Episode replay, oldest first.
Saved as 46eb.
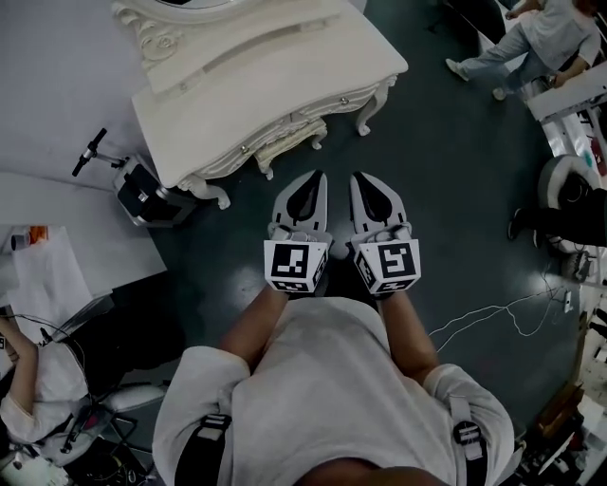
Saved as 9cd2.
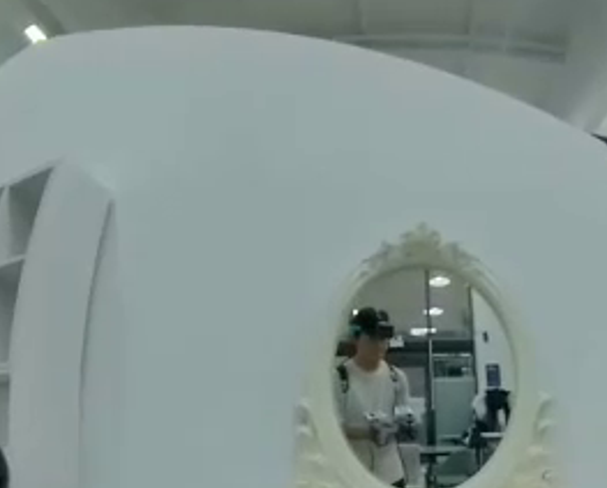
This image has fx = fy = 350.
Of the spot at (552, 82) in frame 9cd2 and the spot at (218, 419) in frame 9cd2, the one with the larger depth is the spot at (552, 82) in frame 9cd2.
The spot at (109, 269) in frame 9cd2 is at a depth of 106.8 centimeters.
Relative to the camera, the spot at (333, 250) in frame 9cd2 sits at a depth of 91.1 centimeters.
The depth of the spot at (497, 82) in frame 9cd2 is 406.4 centimeters.
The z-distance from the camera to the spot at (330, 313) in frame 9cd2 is 83.8 centimeters.
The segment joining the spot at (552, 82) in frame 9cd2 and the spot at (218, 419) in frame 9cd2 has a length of 502.9 centimeters.
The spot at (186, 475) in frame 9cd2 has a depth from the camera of 74.8 centimeters.
